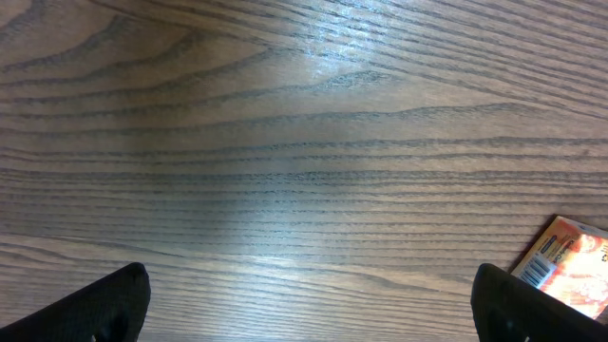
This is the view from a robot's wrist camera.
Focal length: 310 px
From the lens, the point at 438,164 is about 17.4 centimetres away.
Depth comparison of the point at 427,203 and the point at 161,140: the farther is the point at 427,203.
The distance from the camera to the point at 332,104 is 15.4 centimetres.
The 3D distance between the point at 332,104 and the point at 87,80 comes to 11.3 centimetres.
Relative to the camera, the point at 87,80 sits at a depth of 13.9 centimetres.
